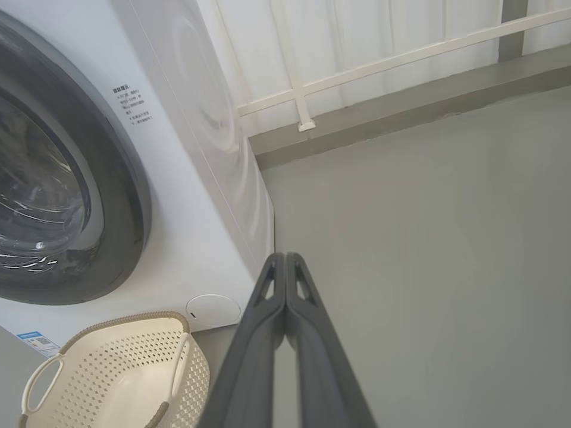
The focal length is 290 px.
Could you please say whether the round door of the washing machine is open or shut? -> The washing machine's round door is shut.
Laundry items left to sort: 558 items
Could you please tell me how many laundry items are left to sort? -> 558 items
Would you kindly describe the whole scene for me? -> A white front-loading washing machine stands on a plain grey floor, with a cream perforated basket in front of it. A white railing runs along a low grey ledge at the back. The dark jaws of a gripper reach in from the bottom of the view.
Pixel (322, 91) from the white railing near (374, 68), distance? -> Around 20.0 centimeters
Give me the range from the camera to pixel (40, 29). -> Around 28.2 centimeters
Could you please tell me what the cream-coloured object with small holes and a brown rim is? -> A plastic laundry basket
